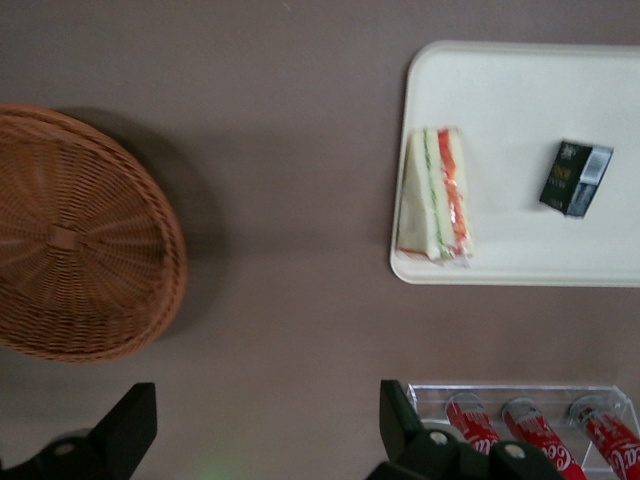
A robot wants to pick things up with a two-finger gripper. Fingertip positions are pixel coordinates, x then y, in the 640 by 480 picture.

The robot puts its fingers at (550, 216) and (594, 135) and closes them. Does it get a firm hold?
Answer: Yes

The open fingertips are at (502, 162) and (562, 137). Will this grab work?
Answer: No

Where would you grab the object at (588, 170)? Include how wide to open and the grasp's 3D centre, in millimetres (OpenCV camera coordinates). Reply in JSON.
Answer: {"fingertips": [[564, 217], [577, 134]], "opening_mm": 89, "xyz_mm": [262, -71, 407]}

